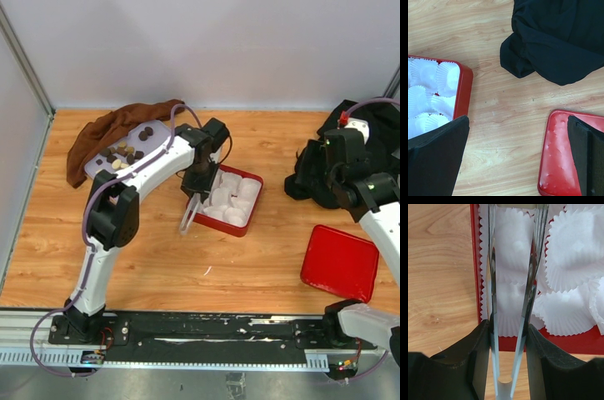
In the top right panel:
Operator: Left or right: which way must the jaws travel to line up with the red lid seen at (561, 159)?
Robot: right
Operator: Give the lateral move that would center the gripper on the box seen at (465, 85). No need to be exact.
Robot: 5 in left
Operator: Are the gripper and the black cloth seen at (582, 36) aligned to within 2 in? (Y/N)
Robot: N
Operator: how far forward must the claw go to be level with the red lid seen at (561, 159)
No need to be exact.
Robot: around 2 in
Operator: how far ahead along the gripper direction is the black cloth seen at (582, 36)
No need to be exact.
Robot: around 9 in
